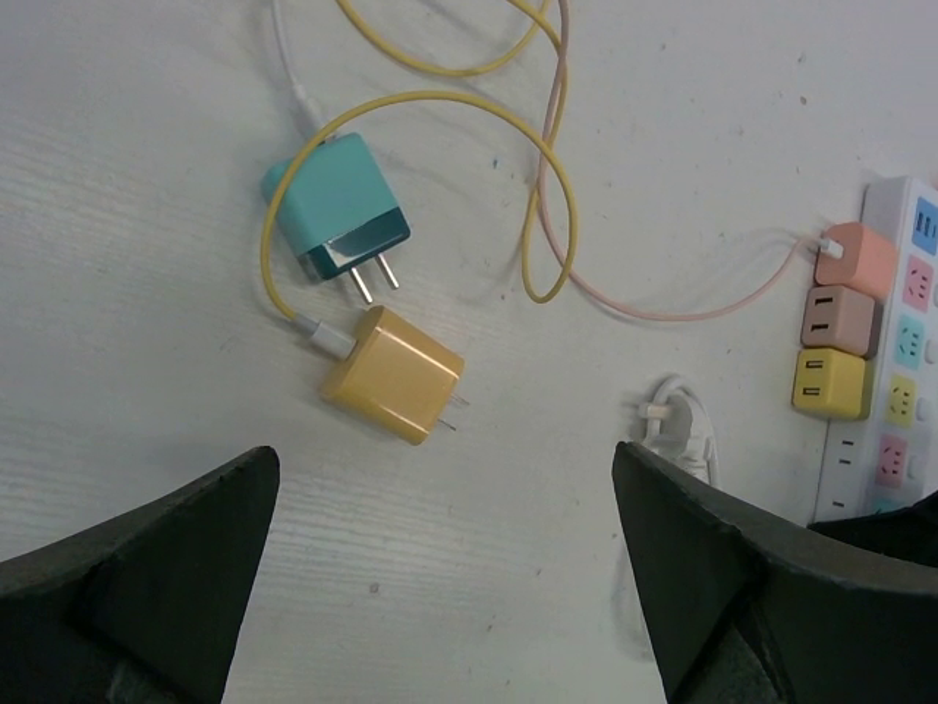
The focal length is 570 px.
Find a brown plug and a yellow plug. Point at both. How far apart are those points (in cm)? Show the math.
Brown plug: pixel (840, 320), depth ≈ 36.0 cm
Yellow plug: pixel (831, 382), depth ≈ 35.7 cm
Gap across the image ≈ 4.0 cm
Depth gap = 36.0 - 35.7 = 0.3 cm
Total distance = sqrt(gap across the image^2 + depth gap^2) = sqrt(4.0^2 + 0.3^2) = 4.0 cm
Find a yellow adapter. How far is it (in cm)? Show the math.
Location: (393, 374)
Opposite edges: (352, 350), (445, 405)
Size in pixels = sqrt((445 - 352)^2 + (405 - 350)^2) = 108 px
Actual size ≈ 4.3 cm
Depth = focal length * actual size / size in pixels = 570 * 4.3 / 108 = 22.7 cm
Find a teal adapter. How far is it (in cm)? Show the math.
Location: (337, 206)
Opposite edges: (293, 254), (393, 193)
Size in pixels = sqrt((393 - 293)^2 + (254 - 193)^2) = 117 px
Actual size ≈ 4.5 cm
Depth = focal length * actual size / size in pixels = 570 * 4.5 / 117 = 21.9 cm
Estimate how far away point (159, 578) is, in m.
0.09
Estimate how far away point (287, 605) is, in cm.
23.0
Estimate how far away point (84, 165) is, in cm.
19.5
